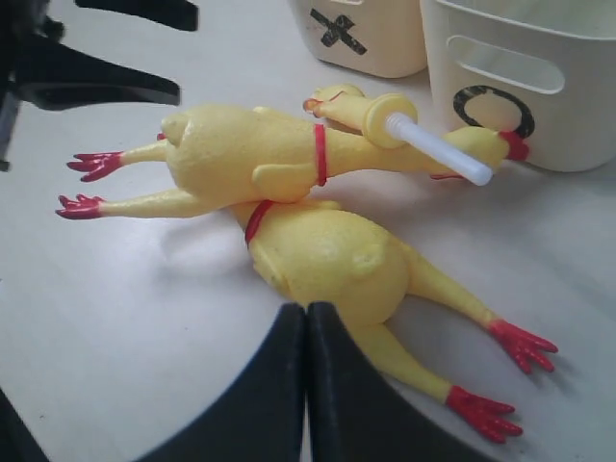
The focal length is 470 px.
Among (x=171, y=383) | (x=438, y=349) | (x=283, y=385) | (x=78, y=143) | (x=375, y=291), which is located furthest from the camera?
(x=78, y=143)

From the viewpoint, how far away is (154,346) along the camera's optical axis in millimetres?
392

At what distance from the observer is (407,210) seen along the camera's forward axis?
0.40 metres

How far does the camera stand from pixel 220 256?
1.381 feet

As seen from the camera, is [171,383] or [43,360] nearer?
[171,383]

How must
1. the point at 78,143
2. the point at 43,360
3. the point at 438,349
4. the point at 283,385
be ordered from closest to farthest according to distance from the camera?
the point at 283,385 → the point at 438,349 → the point at 43,360 → the point at 78,143

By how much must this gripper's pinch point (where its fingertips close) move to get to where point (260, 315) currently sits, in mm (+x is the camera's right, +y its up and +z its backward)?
(-37, -51, -261)

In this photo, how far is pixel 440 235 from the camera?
1.239 feet

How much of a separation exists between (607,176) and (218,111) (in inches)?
11.80

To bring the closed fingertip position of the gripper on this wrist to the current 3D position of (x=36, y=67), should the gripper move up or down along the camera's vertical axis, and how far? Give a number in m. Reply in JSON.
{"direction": "up", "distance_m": 0.102}

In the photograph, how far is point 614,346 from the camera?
12.07 inches

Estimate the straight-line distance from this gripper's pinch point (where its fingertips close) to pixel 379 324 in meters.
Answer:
0.22

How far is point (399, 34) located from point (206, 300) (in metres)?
0.29

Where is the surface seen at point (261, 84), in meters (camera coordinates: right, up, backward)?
(-0.050, 0.141, -0.524)

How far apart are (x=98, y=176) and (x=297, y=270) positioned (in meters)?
0.21

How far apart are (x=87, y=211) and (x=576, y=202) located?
0.38 m

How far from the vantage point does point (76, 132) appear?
566 mm

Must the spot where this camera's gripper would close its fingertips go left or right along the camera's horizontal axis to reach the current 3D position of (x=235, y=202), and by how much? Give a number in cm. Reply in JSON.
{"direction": "left", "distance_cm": 5.4}

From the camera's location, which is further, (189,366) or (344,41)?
(344,41)

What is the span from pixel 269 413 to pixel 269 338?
0.086 ft

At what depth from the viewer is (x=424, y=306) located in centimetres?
35.1

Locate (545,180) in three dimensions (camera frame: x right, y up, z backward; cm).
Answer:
(18.9, 2.5, -37.9)

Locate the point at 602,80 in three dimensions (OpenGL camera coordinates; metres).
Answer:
(0.173, 0.077, -0.280)

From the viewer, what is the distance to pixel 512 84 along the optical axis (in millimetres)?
322

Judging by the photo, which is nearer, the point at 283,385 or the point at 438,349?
the point at 283,385

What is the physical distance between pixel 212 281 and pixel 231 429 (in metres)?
0.35

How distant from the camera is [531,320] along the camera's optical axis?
0.33 meters
